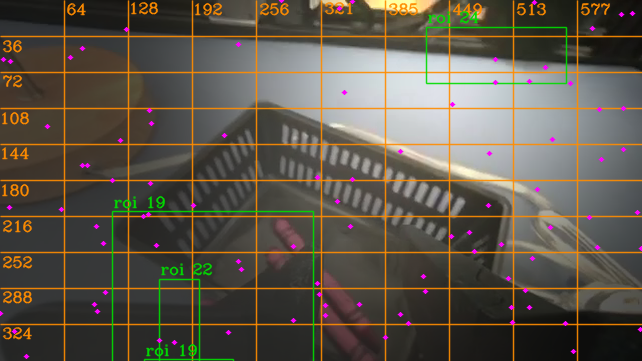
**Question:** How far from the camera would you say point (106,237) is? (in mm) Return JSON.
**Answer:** {"answer_mm": 192}

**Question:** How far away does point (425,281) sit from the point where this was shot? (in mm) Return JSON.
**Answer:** {"answer_mm": 79}

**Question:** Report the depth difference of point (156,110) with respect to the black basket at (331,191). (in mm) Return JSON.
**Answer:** {"answer_mm": 50}

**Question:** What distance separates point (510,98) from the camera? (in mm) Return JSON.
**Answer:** {"answer_mm": 309}

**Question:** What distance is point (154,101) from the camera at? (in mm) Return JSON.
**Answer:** {"answer_mm": 268}

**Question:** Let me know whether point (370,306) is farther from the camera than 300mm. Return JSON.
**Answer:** {"answer": false}

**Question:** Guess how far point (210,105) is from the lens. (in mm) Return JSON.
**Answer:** {"answer_mm": 271}

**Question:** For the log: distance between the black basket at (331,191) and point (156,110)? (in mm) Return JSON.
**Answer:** {"answer_mm": 162}

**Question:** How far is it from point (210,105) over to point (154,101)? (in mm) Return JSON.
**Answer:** {"answer_mm": 45}

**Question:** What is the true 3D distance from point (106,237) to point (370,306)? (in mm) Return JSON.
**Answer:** {"answer_mm": 160}

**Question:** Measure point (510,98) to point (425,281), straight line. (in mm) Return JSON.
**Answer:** {"answer_mm": 296}

